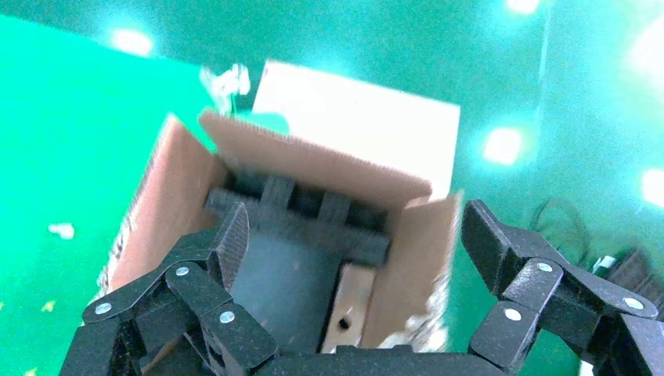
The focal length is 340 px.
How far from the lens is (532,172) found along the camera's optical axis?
494mm

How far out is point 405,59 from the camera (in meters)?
0.49

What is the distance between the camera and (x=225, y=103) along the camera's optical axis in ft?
1.53

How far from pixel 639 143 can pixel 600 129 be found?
0.211 ft

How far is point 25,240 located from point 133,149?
17.9 centimetres

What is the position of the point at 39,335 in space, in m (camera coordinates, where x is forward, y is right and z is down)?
(0.432, -0.376, 0.184)

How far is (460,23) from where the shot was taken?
502 millimetres

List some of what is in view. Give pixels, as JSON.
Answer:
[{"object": "carton", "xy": [179, 181]}]

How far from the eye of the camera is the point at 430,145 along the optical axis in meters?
0.48

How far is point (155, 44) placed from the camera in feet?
1.52

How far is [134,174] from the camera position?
452mm

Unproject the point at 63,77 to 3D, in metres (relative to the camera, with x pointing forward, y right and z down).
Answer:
(0.451, -0.361, -0.152)

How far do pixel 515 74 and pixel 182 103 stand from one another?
18.87 inches

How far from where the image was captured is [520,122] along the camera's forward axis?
498 mm

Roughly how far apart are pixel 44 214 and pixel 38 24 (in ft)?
0.83
